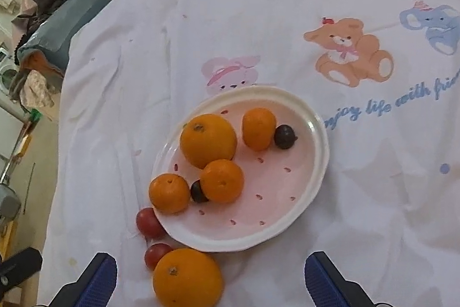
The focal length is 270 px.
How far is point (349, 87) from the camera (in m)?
0.269
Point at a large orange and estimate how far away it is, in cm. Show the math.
Location: (188, 282)
Opposite edges: (154, 270), (221, 295)
Apparent size = √((221 − 154)² + (295 − 270)²) = 72 px
Physical size ≈ 6.3 cm
Distance from the camera = focal length × physical size ÷ apparent size = 270 × 6.3 ÷ 72 = 23.6 cm
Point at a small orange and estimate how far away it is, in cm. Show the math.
Location: (222, 176)
Opposite edges: (200, 181), (244, 181)
Apparent size = 244 − 200 = 44 px
Physical size ≈ 4.3 cm
Distance from the camera = focal length × physical size ÷ apparent size = 270 × 4.3 ÷ 44 = 26.4 cm
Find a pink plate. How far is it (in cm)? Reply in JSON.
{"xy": [284, 180], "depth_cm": 26.5}
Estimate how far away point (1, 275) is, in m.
0.125
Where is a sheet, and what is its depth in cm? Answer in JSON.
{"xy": [431, 244], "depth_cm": 16.6}
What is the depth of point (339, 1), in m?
0.334
